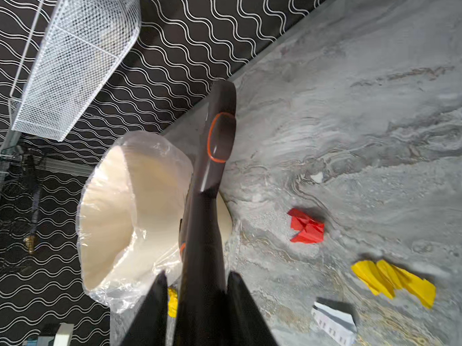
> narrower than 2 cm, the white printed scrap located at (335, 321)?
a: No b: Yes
a
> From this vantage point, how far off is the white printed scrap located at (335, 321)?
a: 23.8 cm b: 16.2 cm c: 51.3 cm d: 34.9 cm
d
